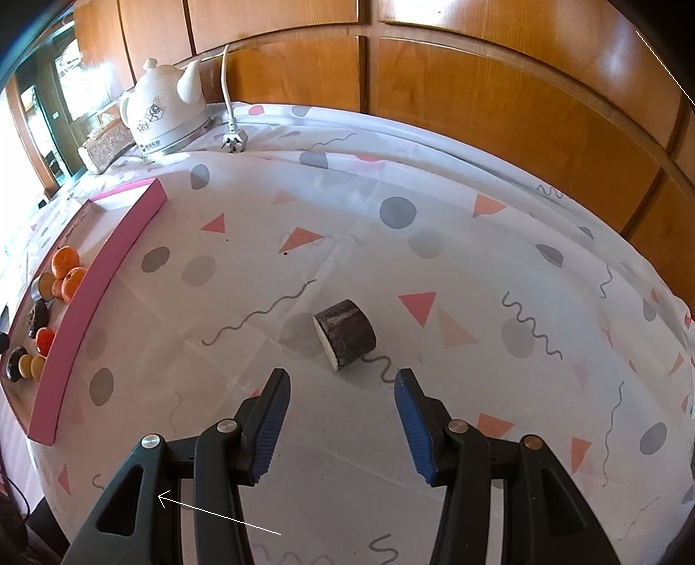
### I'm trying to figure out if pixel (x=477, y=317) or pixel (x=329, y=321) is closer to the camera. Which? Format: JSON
{"estimate": "pixel (x=329, y=321)"}

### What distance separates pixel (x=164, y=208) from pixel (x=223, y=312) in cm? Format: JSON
{"estimate_cm": 17.4}

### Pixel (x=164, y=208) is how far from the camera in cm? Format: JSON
{"estimate_cm": 23.6}

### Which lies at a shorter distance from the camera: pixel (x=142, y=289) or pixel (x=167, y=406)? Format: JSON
{"estimate": "pixel (x=167, y=406)"}

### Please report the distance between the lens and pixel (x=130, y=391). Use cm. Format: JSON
{"estimate_cm": 13.5}

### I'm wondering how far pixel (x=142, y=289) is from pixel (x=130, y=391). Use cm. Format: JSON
{"estimate_cm": 8.7}

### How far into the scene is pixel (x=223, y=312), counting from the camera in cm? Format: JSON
{"estimate_cm": 17.1}

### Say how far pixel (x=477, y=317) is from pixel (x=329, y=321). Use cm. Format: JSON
{"estimate_cm": 10.6}

